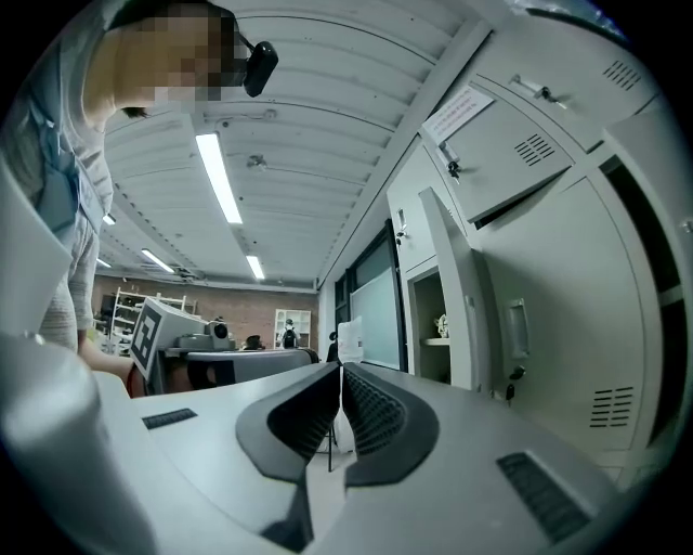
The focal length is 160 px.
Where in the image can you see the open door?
(461,305)

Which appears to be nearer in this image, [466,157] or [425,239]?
[466,157]

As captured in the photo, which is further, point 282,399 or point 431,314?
point 431,314

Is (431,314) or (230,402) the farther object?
(431,314)

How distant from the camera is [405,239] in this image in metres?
0.60

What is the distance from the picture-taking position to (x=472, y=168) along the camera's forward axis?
26.6 cm

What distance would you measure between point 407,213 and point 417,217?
0.07 metres

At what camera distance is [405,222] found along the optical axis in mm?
602

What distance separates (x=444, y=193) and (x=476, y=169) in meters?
0.15

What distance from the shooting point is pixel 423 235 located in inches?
19.66

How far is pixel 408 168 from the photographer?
572 millimetres

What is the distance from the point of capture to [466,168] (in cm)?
28.0

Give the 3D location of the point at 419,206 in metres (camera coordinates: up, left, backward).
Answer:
(0.264, -0.264, -0.515)

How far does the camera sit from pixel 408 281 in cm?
56.8

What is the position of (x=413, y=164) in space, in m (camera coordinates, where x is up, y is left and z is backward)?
(0.470, -0.274, -0.544)

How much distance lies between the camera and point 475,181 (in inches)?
10.37

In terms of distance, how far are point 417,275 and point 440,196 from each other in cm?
26.5

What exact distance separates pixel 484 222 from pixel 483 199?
5.5cm
